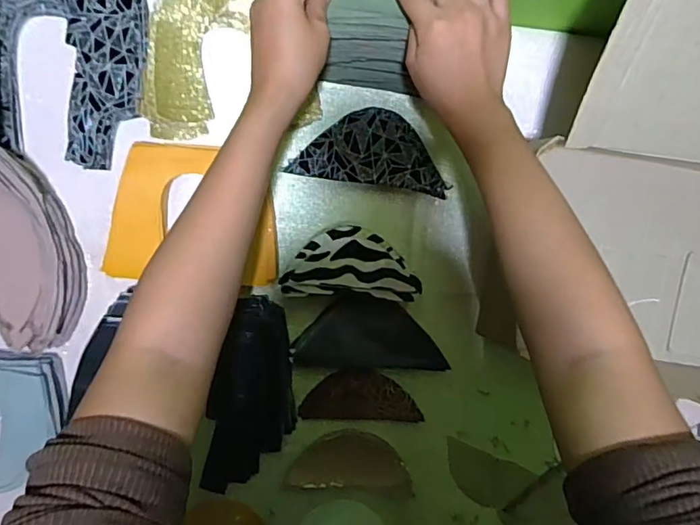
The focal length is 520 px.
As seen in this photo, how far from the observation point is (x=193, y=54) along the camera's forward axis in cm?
50.5

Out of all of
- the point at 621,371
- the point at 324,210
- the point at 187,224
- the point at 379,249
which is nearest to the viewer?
the point at 621,371

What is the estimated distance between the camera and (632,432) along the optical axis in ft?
0.948

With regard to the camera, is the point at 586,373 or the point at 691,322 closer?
the point at 586,373

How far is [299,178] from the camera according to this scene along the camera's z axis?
1.714 ft

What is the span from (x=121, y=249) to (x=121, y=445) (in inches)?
10.42

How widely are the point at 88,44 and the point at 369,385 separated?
41.0 cm

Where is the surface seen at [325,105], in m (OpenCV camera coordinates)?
(-0.024, -0.155, 0.518)

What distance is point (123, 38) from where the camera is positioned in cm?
47.3

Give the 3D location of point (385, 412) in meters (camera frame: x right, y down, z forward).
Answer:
(0.036, 0.149, 0.519)

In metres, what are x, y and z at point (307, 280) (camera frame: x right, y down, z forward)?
(-0.037, 0.016, 0.455)

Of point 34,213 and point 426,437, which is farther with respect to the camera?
point 426,437

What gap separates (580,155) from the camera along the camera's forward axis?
544 mm

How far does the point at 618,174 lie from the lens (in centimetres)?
54.1

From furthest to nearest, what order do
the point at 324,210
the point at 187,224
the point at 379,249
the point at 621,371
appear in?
the point at 324,210
the point at 379,249
the point at 187,224
the point at 621,371

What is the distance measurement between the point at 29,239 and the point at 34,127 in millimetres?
132

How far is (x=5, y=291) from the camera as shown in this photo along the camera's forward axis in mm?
456

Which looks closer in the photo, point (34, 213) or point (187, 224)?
point (187, 224)

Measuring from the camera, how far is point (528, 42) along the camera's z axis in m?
0.534

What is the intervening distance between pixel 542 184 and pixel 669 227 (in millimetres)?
263

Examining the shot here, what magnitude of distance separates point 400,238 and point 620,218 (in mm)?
234

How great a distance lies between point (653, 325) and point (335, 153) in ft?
1.243

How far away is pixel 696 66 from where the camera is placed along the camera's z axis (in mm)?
380
